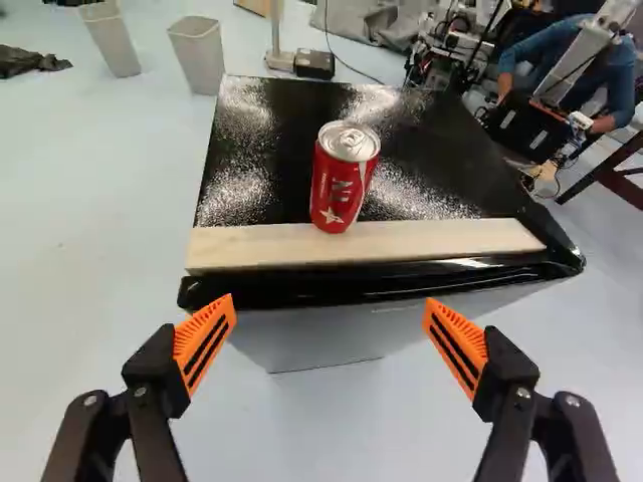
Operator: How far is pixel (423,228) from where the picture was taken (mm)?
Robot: 306 millimeters or so.
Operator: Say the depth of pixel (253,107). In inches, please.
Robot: Roughly 15.8 inches.
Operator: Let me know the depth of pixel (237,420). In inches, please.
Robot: That's 31.0 inches.
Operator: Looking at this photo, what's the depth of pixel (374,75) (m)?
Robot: Close to 2.252 meters.
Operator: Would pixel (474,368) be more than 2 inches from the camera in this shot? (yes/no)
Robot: yes
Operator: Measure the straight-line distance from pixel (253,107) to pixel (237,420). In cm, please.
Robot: Best guess: 90.5 centimeters.
